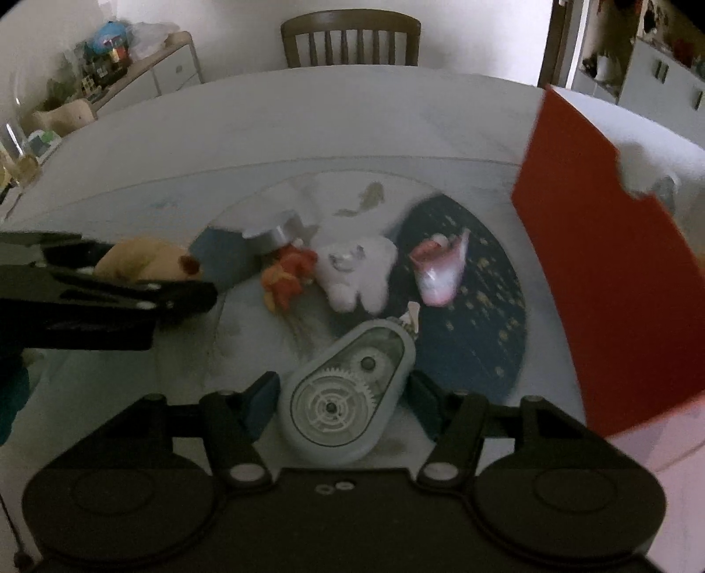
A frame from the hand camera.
From the viewpoint of this photo, the surface at 95,162 is 0.348 metres away.
In the real scene, the surface at 358,321 and the surface at 598,371 are separated by 0.144 metres, point to point.
In the real scene, the surface at 129,194 and the surface at 95,162 are separated by 0.178 metres, point to point.
The surface at 258,96 and the surface at 353,214 sit about 0.297 metres from each other.
The surface at 553,245 appears at a camera distance of 0.188 metres.
Seen from the camera, the surface at 353,214 lies at a depth of 0.238 metres.
